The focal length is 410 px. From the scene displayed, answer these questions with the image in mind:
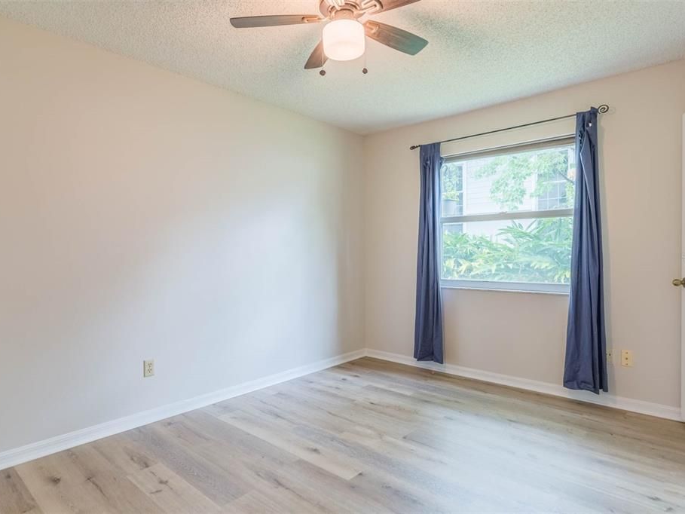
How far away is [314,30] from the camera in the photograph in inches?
94.4

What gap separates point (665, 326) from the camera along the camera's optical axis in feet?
9.43

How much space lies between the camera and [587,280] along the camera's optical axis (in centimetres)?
308

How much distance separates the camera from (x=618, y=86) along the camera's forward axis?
120 inches

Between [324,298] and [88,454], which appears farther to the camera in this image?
[324,298]

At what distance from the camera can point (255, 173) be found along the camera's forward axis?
3.50 metres

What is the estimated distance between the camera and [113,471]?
2161 millimetres

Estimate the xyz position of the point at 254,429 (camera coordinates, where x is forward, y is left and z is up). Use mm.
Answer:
(2672, 575, -1126)

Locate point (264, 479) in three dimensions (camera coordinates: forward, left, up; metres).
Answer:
(2.09, 0.40, -1.13)

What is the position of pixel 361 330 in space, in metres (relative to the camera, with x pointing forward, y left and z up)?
(4.64, -0.21, -0.83)

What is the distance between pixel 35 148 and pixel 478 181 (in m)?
3.38

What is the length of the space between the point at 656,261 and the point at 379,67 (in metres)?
2.38

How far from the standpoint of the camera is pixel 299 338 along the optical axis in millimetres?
3908

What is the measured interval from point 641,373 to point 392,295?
222cm

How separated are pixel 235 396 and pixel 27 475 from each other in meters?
1.41

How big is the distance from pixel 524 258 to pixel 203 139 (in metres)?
2.83

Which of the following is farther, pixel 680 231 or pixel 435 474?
pixel 680 231

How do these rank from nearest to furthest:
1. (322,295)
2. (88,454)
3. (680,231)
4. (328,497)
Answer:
(328,497)
(88,454)
(680,231)
(322,295)

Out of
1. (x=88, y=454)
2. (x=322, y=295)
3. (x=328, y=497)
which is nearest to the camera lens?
(x=328, y=497)

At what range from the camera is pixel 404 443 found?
2.48m

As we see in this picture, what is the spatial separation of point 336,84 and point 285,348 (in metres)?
2.30

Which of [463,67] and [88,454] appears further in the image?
[463,67]

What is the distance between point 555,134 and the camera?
3327mm
